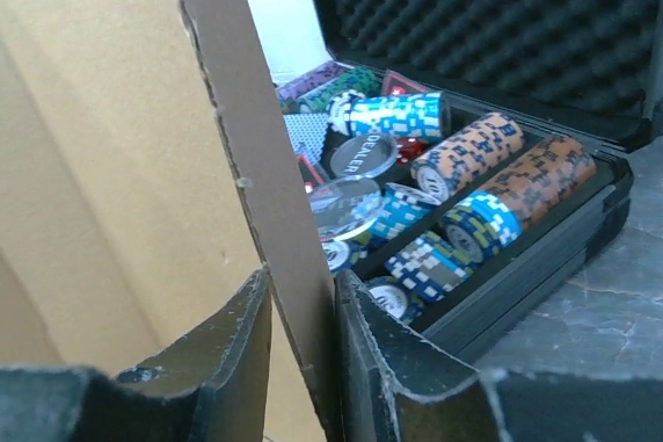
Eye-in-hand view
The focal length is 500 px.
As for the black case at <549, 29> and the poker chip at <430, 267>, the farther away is the black case.
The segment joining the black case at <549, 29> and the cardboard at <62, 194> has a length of 308 mm.
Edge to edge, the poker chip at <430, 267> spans 34 mm.
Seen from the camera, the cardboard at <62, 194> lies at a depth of 264 mm.
